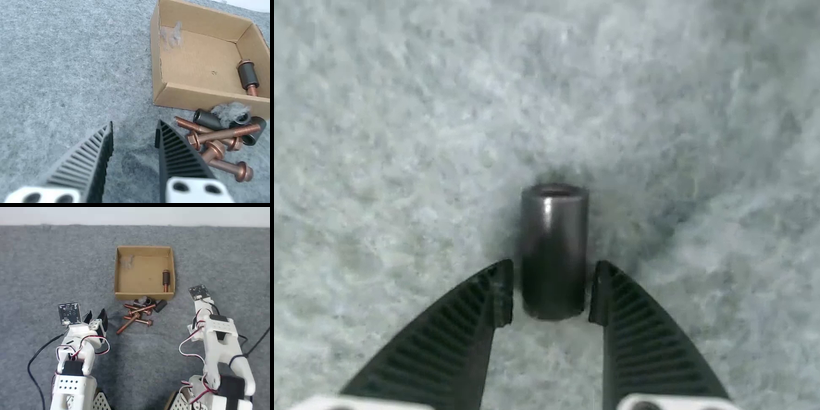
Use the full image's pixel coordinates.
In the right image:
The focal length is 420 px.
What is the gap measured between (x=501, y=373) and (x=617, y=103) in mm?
90

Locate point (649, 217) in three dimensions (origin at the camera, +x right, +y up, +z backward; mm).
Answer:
(31, -4, -124)

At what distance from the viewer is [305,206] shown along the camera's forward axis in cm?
11.7

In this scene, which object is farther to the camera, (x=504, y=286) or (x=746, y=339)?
(x=746, y=339)

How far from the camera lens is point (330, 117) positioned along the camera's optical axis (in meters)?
0.11

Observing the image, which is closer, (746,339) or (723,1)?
(723,1)

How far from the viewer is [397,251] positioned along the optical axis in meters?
0.12

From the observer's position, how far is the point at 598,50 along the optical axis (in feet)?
0.37

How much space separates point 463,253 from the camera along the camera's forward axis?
124 millimetres

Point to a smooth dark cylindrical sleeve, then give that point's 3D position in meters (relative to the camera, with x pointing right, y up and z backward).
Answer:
[554,230], at (0.002, -0.007, -0.105)

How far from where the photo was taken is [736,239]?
12.7cm

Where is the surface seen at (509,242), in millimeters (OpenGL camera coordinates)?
(-11, -11, -124)

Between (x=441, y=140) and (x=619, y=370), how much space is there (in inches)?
2.91

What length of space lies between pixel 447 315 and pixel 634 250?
0.191 feet

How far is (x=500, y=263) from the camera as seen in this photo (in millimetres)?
115

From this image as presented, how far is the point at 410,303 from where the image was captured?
4.96 inches

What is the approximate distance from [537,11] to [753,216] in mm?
85
